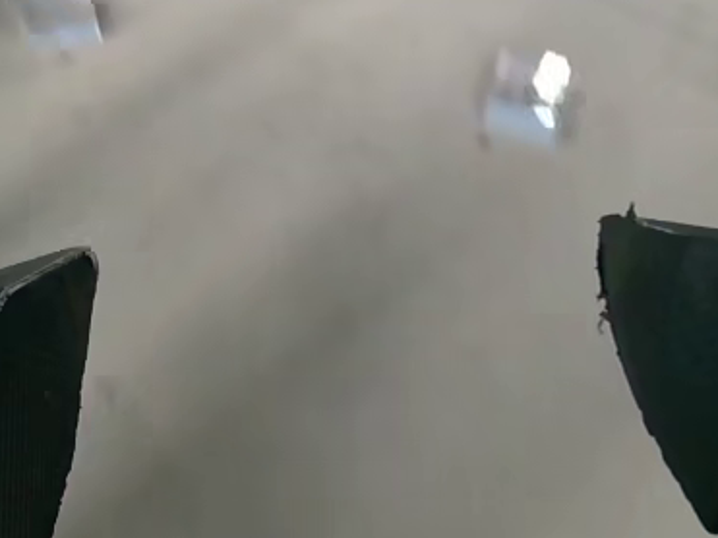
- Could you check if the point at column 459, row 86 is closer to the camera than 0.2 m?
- Nope
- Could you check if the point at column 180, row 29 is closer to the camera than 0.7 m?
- Yep
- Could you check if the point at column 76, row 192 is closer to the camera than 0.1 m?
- Nope
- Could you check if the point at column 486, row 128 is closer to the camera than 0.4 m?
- Yep
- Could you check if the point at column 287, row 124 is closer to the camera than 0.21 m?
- Nope
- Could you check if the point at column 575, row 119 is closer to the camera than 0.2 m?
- Nope
